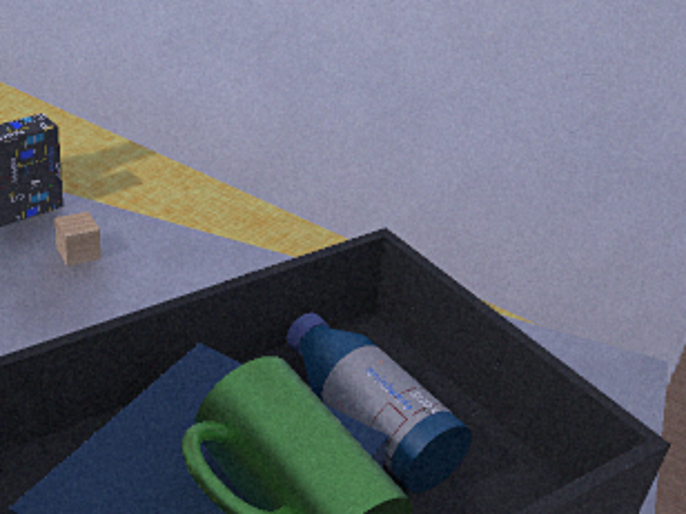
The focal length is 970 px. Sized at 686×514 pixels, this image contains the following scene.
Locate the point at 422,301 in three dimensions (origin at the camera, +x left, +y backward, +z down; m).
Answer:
(-0.057, -0.724, 0.033)

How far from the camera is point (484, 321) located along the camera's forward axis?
0.676 m

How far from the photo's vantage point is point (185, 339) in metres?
0.661

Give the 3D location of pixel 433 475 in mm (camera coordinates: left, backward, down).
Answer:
(-57, -624, 139)

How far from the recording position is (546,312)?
3.969 feet

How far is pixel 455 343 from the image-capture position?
2.320ft

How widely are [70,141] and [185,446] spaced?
0.551 metres

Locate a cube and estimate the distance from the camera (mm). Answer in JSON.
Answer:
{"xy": [79, 239], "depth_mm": 776}

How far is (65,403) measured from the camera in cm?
62.0

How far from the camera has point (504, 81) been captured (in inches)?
43.66

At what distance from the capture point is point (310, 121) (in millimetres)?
1280

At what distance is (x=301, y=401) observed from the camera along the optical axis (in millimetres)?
521
